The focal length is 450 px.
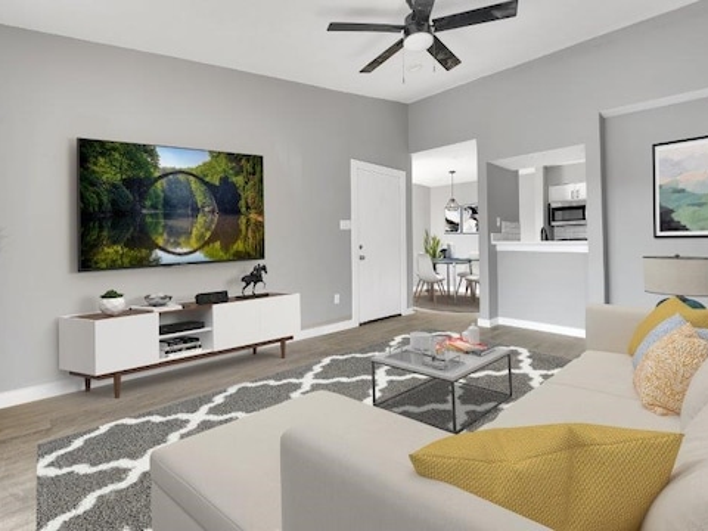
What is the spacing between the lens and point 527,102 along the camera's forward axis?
195 inches

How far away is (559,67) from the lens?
184 inches

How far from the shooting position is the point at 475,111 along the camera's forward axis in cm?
544

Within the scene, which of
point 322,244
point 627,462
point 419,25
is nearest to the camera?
point 627,462

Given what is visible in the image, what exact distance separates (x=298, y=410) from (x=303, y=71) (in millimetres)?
3907

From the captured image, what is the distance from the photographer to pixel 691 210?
407 centimetres

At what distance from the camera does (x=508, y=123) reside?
514 cm

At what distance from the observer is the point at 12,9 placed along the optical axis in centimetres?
313

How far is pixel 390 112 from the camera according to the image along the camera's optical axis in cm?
600

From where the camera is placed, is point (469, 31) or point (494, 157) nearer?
point (469, 31)

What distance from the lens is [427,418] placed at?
2766 mm

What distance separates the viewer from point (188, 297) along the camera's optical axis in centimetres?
413

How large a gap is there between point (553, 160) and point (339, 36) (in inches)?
114

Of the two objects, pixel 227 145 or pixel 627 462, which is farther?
pixel 227 145

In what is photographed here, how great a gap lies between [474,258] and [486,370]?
5486 mm

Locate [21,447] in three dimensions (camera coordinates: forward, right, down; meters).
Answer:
(2.52, -1.86, 1.02)

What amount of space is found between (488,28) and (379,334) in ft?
10.6

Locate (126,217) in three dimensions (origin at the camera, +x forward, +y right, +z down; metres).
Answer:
(3.66, -1.84, -0.39)

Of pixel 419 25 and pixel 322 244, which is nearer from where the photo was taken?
pixel 419 25

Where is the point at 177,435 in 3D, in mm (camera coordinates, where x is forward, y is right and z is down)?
(2590, -1009, 974)

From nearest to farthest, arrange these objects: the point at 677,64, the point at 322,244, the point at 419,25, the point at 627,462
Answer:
the point at 627,462 < the point at 419,25 < the point at 677,64 < the point at 322,244

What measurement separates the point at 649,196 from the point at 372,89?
3164 mm

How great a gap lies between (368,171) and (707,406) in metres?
4.89
